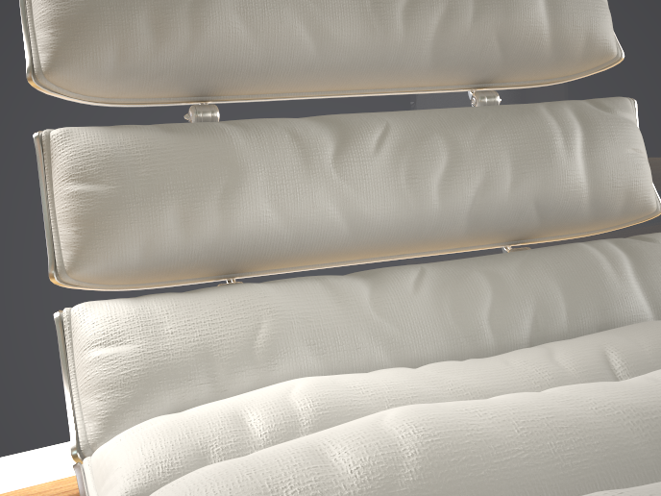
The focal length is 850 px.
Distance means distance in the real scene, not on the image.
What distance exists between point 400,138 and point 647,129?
1.13m

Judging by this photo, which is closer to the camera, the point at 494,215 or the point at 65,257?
the point at 65,257

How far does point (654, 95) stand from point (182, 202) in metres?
1.32

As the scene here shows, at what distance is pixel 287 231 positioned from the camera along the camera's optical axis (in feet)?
2.21

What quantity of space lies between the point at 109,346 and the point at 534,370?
29 cm

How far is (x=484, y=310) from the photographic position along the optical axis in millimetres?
662

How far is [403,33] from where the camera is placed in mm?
746

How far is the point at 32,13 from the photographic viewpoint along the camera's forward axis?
2.22 feet

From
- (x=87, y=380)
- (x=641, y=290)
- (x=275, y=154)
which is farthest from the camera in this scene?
(x=641, y=290)

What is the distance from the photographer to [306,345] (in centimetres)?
60

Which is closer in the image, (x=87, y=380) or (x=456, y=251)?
(x=87, y=380)

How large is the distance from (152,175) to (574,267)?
348 mm

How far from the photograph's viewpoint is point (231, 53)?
70cm

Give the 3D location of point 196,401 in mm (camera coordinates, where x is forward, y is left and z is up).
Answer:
(576, 91, -104)

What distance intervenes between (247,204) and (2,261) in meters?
0.57

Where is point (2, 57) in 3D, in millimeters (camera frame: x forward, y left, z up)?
(1071, 416, 242)

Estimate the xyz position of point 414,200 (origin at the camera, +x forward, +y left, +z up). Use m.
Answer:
(0.71, -0.07, 0.04)

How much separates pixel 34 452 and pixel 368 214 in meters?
0.69

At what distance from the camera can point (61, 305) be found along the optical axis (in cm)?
114

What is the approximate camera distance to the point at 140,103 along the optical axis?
0.73 meters

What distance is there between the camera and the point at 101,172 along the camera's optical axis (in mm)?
633

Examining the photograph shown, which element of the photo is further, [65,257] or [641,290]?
[641,290]

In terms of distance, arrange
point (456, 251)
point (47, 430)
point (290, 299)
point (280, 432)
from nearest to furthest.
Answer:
point (280, 432)
point (290, 299)
point (456, 251)
point (47, 430)
